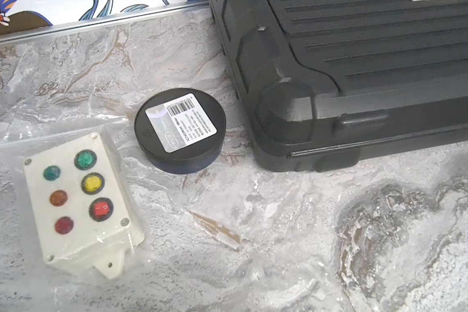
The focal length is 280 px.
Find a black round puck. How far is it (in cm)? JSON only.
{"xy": [171, 124], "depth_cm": 25.0}
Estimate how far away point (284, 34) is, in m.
0.225
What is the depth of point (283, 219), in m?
0.231
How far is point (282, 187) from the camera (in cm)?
24.6
